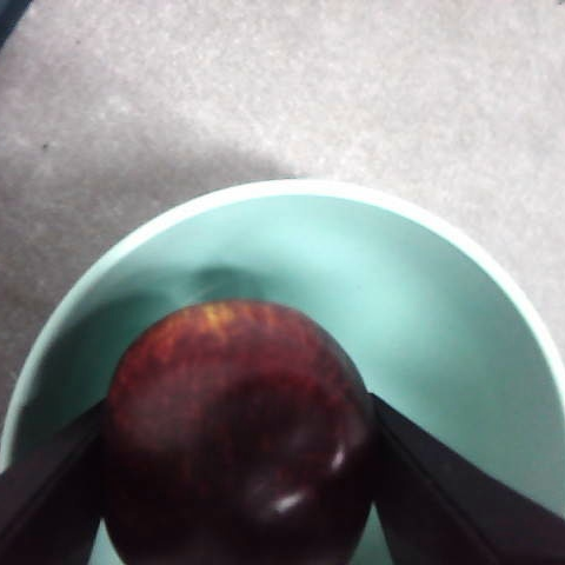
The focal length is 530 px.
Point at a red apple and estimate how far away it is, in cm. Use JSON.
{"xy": [240, 429], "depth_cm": 9.3}
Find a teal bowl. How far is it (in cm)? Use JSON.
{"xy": [445, 338], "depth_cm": 13.8}
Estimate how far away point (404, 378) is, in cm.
15.3
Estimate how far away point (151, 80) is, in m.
0.169
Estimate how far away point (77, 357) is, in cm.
12.4
